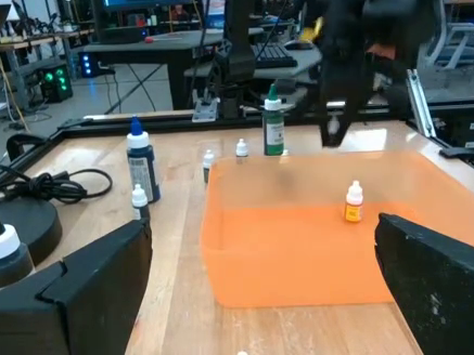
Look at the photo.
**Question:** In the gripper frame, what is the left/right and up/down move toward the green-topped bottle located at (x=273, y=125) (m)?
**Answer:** right by 0.056 metres; down by 0.071 metres

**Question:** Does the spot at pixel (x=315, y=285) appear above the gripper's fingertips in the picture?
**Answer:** no

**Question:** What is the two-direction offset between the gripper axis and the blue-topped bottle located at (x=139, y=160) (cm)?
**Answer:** left by 12.5 centimetres; down by 9.4 centimetres

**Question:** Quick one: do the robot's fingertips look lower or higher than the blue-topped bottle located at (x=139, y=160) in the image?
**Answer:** lower

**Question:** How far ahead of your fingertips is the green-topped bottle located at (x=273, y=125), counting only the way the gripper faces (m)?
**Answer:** about 0.422 metres

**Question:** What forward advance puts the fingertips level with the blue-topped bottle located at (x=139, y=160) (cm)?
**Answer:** about 32.6 centimetres

